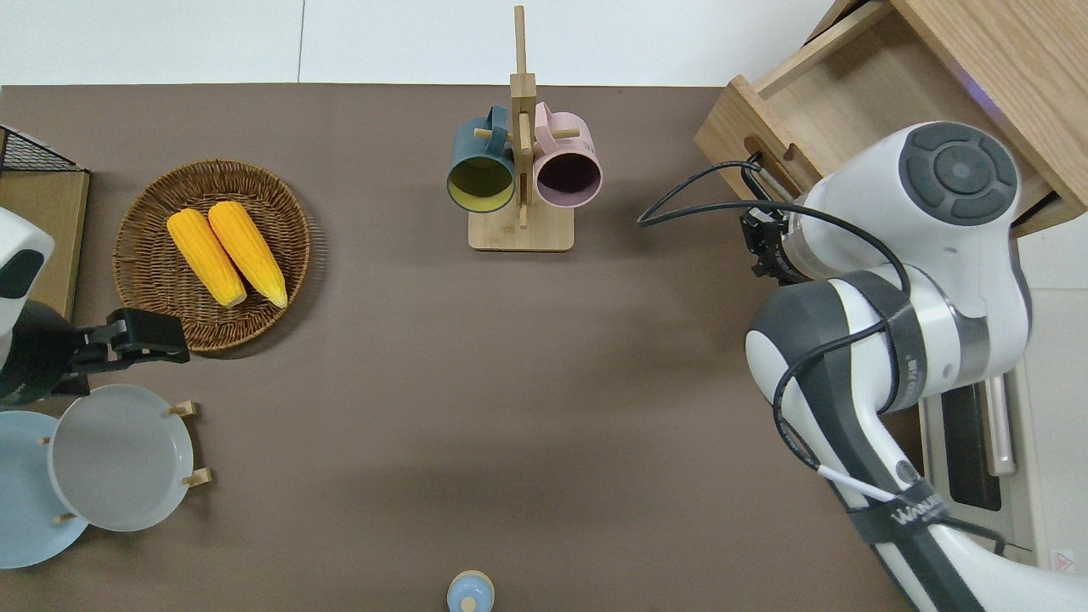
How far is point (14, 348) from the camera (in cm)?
36.5
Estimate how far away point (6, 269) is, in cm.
33.8
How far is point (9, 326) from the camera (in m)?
0.35
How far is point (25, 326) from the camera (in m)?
0.37
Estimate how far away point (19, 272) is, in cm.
34.7
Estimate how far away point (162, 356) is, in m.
0.48
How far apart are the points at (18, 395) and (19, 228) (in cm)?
11.5
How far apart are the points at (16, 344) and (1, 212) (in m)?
0.08
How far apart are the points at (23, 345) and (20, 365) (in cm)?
1.2
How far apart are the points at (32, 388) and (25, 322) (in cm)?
4.5
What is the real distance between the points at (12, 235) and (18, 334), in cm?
6.6
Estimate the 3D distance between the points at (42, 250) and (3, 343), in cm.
5.9
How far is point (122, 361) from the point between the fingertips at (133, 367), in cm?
7.9
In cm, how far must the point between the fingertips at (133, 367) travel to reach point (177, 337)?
8.8
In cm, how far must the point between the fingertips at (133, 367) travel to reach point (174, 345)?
9.2
